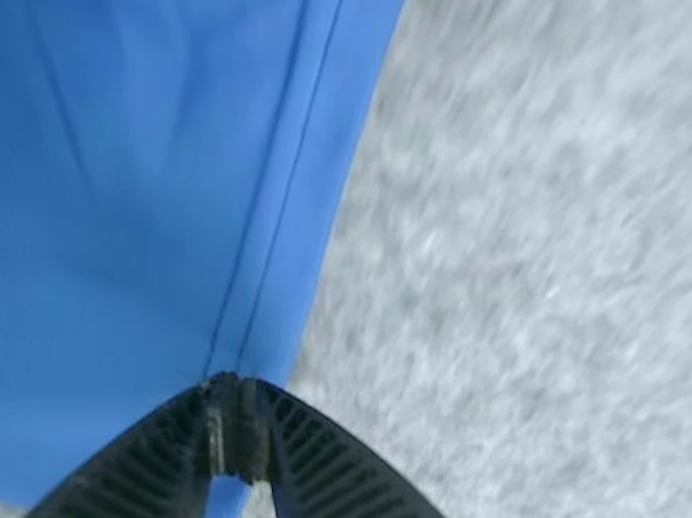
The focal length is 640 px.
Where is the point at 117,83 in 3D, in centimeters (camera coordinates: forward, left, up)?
(14.0, 5.1, 3.9)

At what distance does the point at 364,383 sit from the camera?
0.501 ft

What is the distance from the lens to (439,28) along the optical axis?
14.6 cm

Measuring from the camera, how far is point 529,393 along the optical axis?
156 millimetres

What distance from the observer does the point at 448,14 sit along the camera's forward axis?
0.145m

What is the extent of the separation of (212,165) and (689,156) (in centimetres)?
10.9

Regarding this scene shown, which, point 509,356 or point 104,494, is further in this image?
point 509,356

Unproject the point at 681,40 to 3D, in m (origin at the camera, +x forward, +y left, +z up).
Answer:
(0.151, -0.075, 0.049)

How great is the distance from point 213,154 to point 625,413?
0.379 ft

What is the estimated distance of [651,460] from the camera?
0.161m

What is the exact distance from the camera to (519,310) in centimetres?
15.4

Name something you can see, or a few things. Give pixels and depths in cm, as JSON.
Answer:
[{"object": "blue shirt", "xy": [72, 196], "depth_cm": 14.3}]

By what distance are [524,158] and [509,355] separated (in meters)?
0.046

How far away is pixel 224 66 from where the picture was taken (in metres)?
0.141

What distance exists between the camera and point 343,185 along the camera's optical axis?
0.148 metres

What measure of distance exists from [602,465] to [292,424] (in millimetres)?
87

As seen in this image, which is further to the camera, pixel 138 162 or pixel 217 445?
pixel 138 162

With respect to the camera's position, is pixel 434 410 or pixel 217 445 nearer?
pixel 217 445
